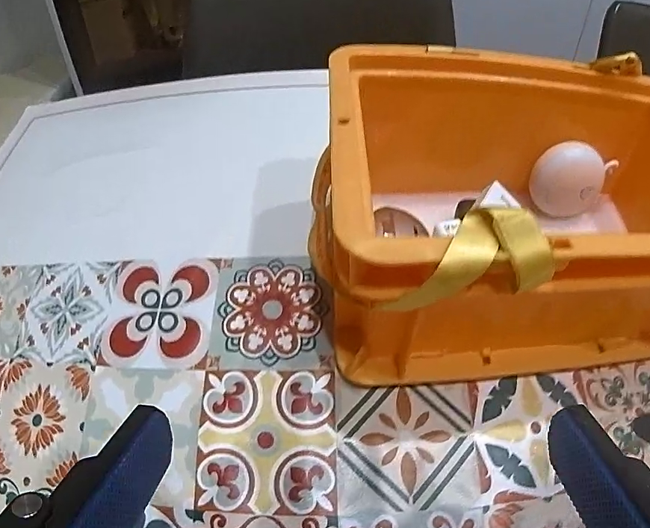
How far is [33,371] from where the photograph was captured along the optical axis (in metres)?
0.313

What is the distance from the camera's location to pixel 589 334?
28.2 centimetres

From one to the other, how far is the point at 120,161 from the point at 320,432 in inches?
14.13

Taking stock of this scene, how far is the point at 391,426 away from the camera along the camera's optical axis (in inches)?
11.24

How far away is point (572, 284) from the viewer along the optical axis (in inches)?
8.19

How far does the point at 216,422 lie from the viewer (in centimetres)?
29.1

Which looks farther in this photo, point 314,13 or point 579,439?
point 314,13

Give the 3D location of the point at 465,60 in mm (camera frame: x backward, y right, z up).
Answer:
(-296, 98, 147)

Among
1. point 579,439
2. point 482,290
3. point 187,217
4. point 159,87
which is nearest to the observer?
point 579,439

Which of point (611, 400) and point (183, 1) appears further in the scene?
point (183, 1)

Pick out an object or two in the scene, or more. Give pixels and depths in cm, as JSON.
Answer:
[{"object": "white counter", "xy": [157, 160], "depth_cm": 45.6}]

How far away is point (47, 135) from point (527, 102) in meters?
0.558

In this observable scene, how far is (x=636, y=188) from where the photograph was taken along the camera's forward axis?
343mm

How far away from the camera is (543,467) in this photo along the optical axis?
0.850 feet

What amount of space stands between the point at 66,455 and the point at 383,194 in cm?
33.1

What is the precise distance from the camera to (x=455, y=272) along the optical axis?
7.29 inches

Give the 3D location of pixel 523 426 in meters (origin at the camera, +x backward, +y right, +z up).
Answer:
(-0.278, 0.134, -0.110)

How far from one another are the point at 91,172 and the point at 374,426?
39.6 cm
